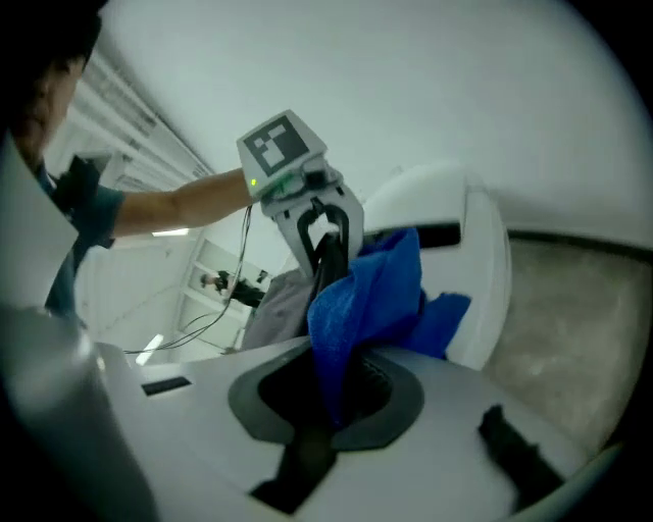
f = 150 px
which farther pixel (213,188) vs pixel (274,124) = Pixel (213,188).
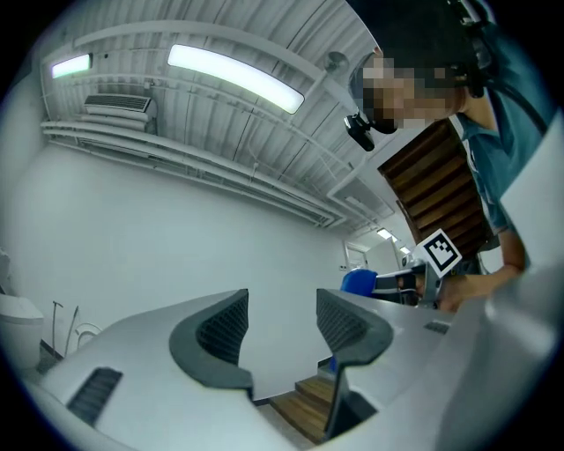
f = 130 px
which farther pixel (315,227) vs pixel (248,203) = Pixel (315,227).
